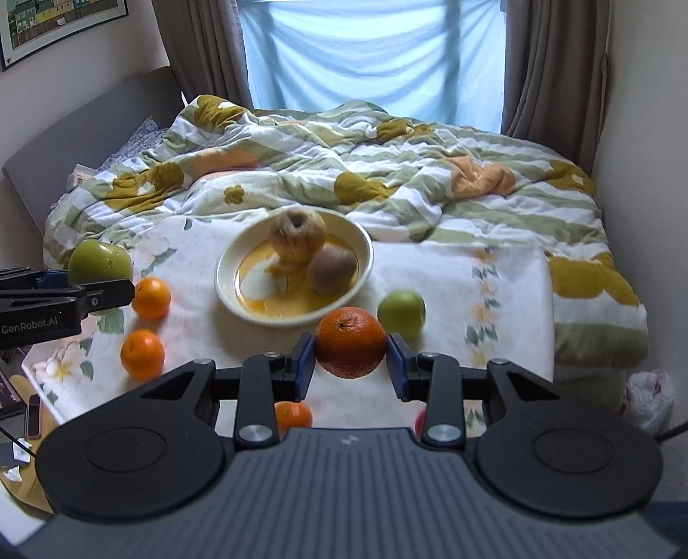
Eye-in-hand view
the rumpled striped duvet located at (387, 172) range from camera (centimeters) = 91
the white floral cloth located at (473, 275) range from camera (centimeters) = 37
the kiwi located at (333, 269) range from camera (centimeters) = 35
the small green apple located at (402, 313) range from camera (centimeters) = 30
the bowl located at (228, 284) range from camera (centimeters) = 37
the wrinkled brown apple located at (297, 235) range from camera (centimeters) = 36
